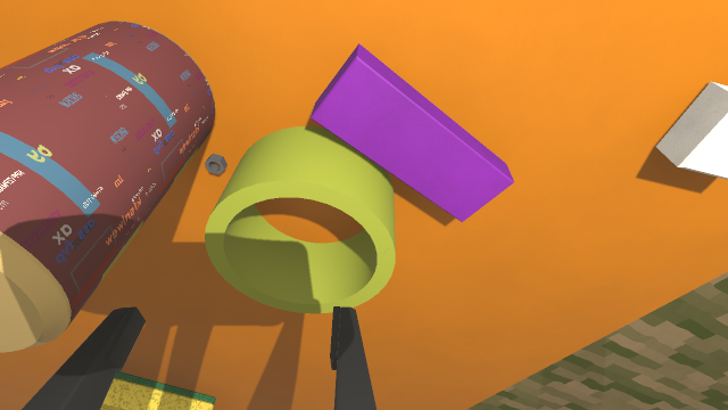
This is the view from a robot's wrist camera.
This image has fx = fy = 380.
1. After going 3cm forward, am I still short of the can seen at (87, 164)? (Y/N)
N.
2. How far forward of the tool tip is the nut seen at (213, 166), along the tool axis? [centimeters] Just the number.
9.8
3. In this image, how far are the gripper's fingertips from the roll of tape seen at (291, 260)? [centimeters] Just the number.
10.1
